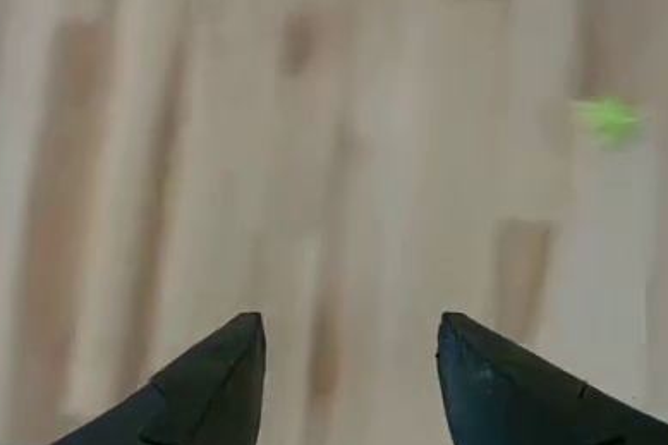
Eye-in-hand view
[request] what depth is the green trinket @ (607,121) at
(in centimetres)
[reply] I'd say 30.4 cm.
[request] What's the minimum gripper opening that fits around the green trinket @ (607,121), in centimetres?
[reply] roughly 3.2 cm
